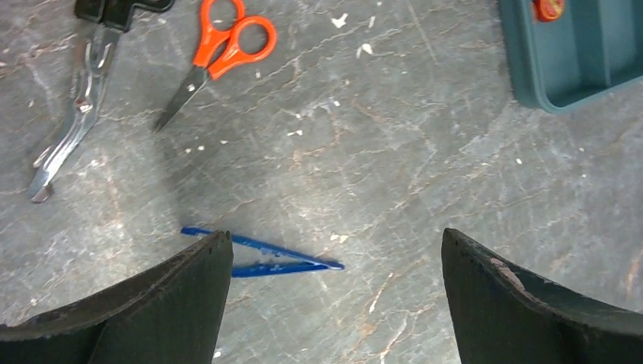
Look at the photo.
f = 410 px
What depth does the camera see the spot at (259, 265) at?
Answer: ~10.3 inches
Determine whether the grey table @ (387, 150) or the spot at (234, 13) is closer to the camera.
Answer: The spot at (234, 13)
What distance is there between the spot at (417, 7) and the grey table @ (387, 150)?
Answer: ~3.9 inches
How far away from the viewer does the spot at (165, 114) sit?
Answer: ~9.2 inches
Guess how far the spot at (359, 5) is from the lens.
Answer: ~10.4 inches
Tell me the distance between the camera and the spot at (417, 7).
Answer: ~10.9 inches
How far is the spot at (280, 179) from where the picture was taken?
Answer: ~10.3 inches
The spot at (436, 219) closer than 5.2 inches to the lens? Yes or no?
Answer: No
